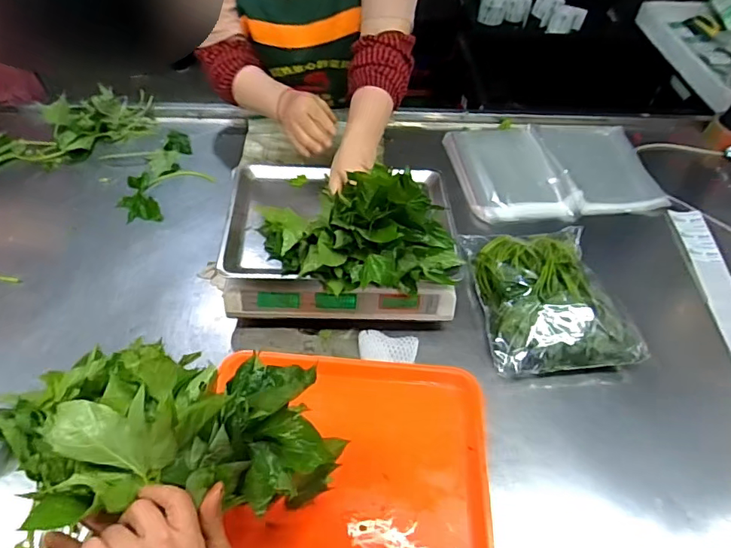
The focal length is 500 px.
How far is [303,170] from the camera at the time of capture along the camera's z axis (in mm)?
804

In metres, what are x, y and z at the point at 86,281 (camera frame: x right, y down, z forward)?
(-0.435, 0.011, 0.786)

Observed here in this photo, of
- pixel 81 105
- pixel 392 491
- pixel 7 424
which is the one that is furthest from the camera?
pixel 81 105

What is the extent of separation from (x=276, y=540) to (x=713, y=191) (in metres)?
0.96

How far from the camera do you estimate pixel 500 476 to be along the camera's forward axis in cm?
64.0

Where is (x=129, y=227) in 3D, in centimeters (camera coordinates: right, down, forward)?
(-41.1, -8.1, 87.7)

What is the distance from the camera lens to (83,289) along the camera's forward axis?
0.77 meters

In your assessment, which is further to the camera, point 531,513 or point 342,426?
point 531,513

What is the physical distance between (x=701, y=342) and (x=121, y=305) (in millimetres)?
939

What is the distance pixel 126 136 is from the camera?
1.01m

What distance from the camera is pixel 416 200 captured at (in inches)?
25.81

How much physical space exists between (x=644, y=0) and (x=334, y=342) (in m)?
1.15

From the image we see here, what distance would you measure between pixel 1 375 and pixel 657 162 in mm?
1197

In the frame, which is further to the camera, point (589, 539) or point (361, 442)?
point (589, 539)

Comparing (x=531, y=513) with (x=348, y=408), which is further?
(x=531, y=513)

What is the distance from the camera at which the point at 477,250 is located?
832mm

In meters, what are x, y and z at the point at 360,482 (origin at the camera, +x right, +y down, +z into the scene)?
(-0.004, 0.210, 0.506)

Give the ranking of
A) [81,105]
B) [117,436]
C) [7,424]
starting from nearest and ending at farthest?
[117,436], [7,424], [81,105]

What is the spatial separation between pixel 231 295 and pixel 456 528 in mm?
408

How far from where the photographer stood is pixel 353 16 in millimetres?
841

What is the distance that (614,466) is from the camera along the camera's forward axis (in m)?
0.66

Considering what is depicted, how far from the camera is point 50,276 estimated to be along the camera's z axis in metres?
0.79

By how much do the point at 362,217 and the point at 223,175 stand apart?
0.42 metres
